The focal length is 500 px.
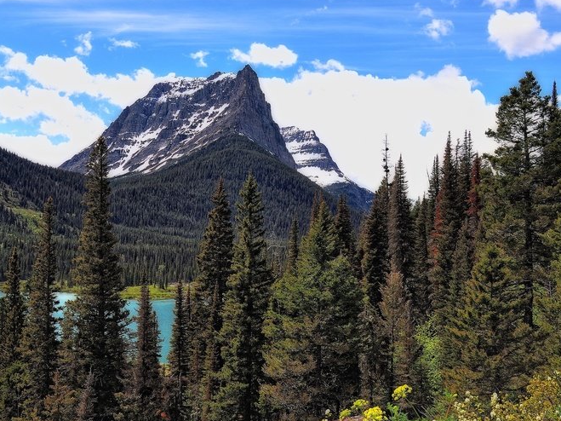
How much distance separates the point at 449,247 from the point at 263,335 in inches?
1099

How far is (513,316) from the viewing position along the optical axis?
29.0m

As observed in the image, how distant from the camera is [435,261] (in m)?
55.2

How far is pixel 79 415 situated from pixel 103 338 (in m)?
4.60

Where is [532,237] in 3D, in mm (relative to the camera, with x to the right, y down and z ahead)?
(13853, 1475, 28898)

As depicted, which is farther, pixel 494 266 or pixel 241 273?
pixel 241 273

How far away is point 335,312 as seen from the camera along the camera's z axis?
32.8m

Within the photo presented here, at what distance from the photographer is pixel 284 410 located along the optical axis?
3394 centimetres

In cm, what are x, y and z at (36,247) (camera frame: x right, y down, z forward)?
(-2198, 335, 4370)

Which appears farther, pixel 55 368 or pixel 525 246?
pixel 55 368

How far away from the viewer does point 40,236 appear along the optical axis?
39503mm

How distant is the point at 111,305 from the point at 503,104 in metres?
25.9

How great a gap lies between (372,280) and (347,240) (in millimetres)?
8065

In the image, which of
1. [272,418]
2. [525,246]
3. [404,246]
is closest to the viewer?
[525,246]

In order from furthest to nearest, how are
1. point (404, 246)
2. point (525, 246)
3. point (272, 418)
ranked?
point (404, 246) → point (272, 418) → point (525, 246)

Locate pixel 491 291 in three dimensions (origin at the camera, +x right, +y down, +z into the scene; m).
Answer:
(11.70, 4.48, 29.04)

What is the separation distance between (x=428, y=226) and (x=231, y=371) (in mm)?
50063

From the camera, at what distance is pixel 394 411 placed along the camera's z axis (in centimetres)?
608

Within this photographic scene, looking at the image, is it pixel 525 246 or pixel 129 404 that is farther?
pixel 129 404

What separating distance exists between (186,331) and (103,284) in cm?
2108

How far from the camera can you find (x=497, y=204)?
95.1 feet

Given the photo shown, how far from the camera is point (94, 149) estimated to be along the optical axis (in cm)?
3123

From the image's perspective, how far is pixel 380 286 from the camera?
50.9 m
